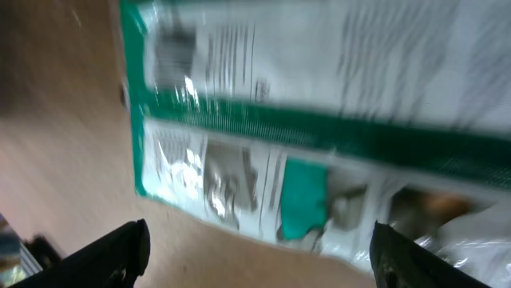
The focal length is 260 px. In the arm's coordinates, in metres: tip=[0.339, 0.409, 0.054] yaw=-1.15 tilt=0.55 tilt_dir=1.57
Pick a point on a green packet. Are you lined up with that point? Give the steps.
Green packet: pixel (458, 150)
Going straight down, the gripper lands at: (292, 199)
Gap right in the image: about 0.063 m
Gap up in the image: about 0.032 m
Image right, in the arm's axes = (cos(yaw), sin(yaw)) = (cos(-1.15), sin(-1.15)) = (0.408, -0.913)
Image up, in the arm's axes = (-sin(yaw), cos(yaw)) = (0.913, 0.408)
Move = gap right * image right + gap up * image up = 0.063 * (0.408, -0.913) + 0.032 * (0.913, 0.408) = (0.055, -0.044) m
Target = tip + move = (0.339, 0.409) + (0.055, -0.044) = (0.394, 0.365) m
Distance to move = sqrt(0.055^2 + (-0.044)^2) = 0.070 m
Lined up (within 0.02 m)? 0.070 >= 0.02, so no
